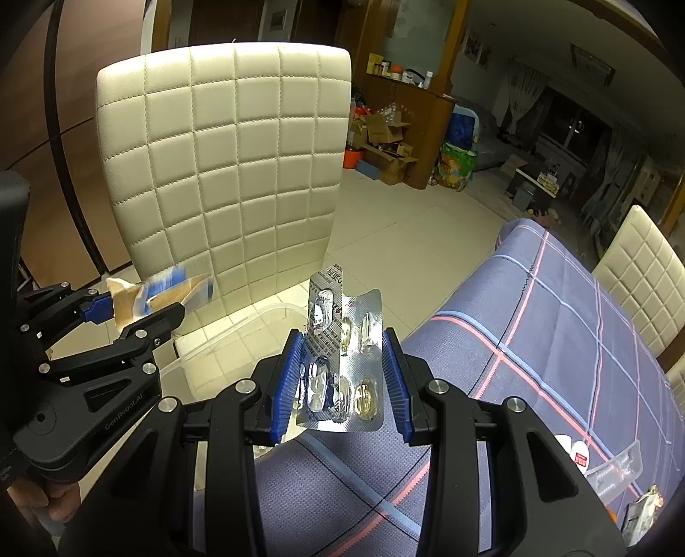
What's the length of the vector from the spot at 520,82 to the spot at 293,338? Reply in plain English. Measured in 3D, the distance from the spot at 520,82 to the spot at 293,338 is 6.197 m.
depth from camera for the spot at 357,218
Reply in plain English. The distance between the lens and the spot at 357,218 is 1.664 m.
How much farther from the viewer is the spot at 251,181 than the spot at 226,157? Reply in plain English. How much farther the spot at 251,181 is than the spot at 226,157 from the camera: 0.051 m.
Distance of the spot at 520,82 from the lens? Reply in plain English. From where the picture was taken, the spot at 520,82 is about 3.299 m away.
Range to the spot at 540,283? Reply in plain English. From where the picture was taken, the spot at 540,283 is about 0.287 m away.
Estimate the distance that separates the spot at 242,384 and the spot at 251,181. Reply in plain English. In the real scene, the spot at 242,384 and the spot at 251,181 are separated by 0.354 m, point to point.
